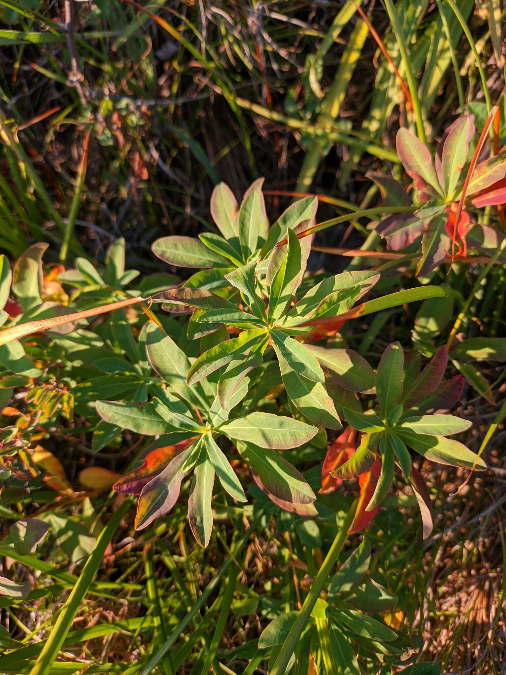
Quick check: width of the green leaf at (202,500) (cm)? I'd estimate 1.0 cm.
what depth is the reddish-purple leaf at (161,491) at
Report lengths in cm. It's about 25.3 cm away.
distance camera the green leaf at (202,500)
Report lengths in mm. 256 mm, roughly.
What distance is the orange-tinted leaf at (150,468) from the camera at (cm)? Estimated at 26.1 cm.
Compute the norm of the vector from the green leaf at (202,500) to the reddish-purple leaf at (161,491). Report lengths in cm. Around 1.9 cm, point to point.
